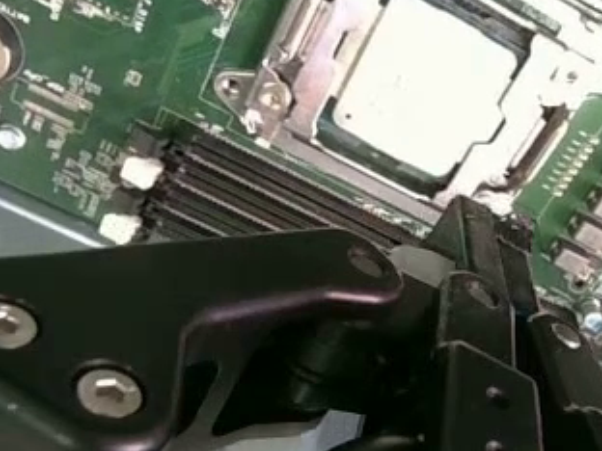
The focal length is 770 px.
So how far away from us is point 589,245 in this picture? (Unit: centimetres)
about 22.7 centimetres

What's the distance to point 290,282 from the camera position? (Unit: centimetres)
about 10.0 centimetres

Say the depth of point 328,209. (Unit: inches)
about 9.4 inches

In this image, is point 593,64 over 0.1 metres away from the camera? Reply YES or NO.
YES

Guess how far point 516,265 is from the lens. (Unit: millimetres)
about 142 millimetres

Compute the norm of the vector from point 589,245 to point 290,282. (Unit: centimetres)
about 15.5 centimetres

